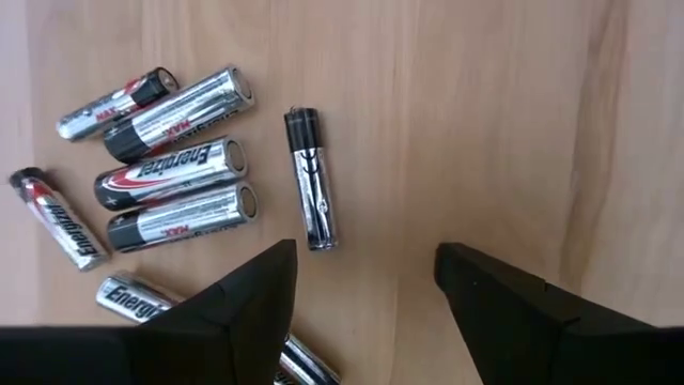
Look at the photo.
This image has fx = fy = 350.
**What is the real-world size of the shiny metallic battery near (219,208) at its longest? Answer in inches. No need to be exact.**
2 inches.

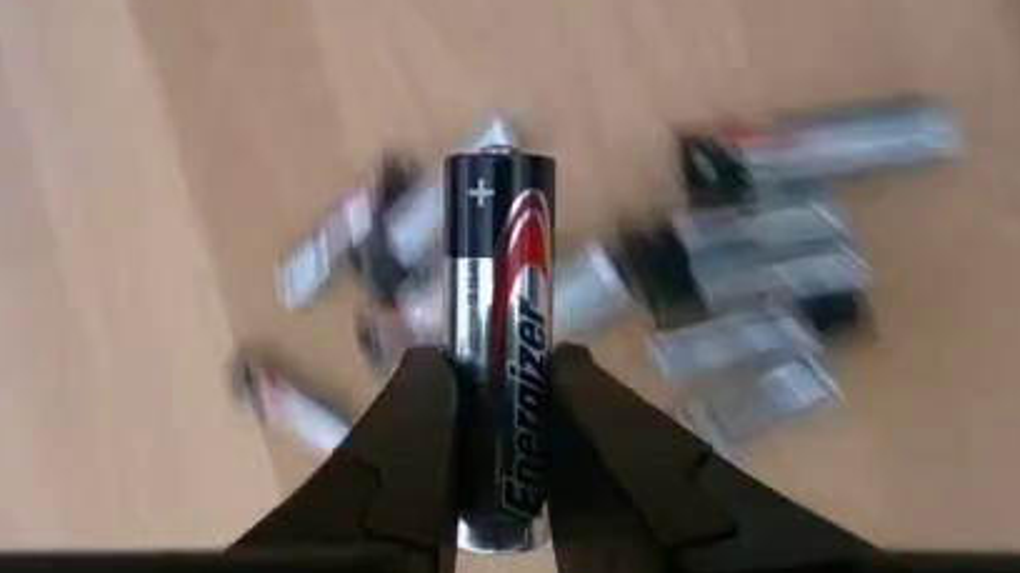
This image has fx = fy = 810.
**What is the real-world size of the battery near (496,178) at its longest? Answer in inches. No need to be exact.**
2 inches.

